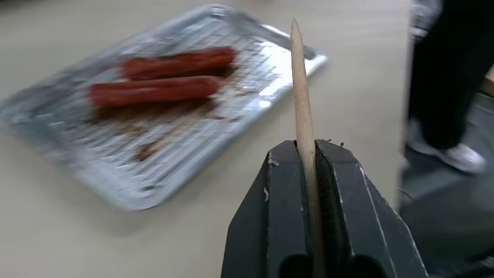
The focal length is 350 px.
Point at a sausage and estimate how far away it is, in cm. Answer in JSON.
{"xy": [212, 59], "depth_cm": 28.6}
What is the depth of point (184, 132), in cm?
23.0
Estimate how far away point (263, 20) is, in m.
0.379
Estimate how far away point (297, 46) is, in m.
0.157
